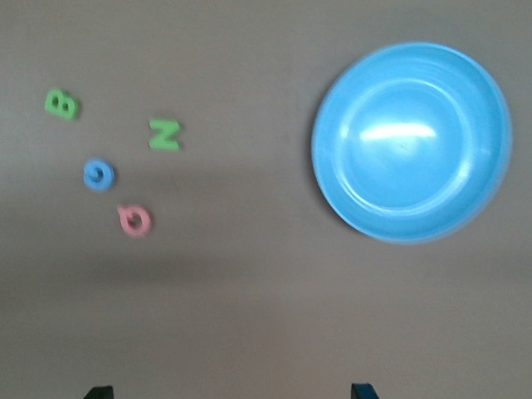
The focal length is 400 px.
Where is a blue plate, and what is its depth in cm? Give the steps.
Position in the image: (412, 137)
Edge pixels: (340, 215), (484, 69)
Size in pixels = √((484 - 340)² + (215 - 69)²) = 205 px
Actual size ≈ 19.8 cm
Distance = focal length × actual size / size in pixels = 400 × 19.8 / 205 = 38.6 cm
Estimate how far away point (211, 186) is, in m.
0.45
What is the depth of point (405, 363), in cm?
48.5
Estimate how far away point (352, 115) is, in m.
0.41
